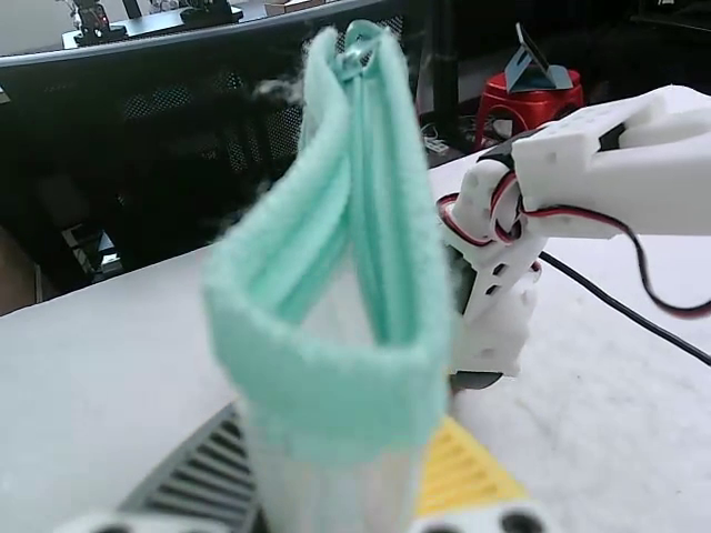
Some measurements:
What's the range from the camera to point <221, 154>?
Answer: about 0.603 m
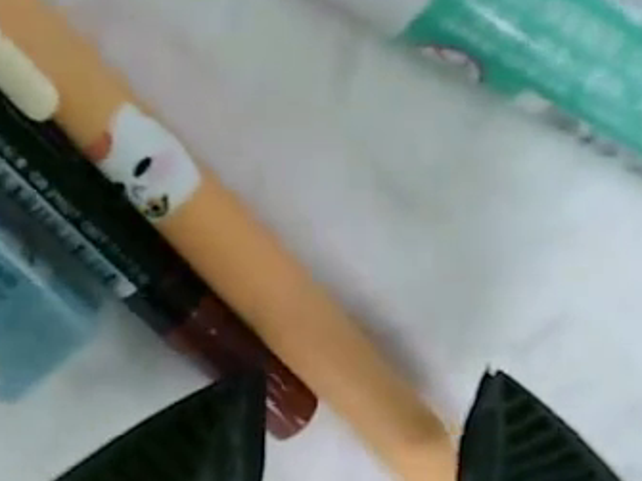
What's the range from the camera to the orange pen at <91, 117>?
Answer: about 0.109 m
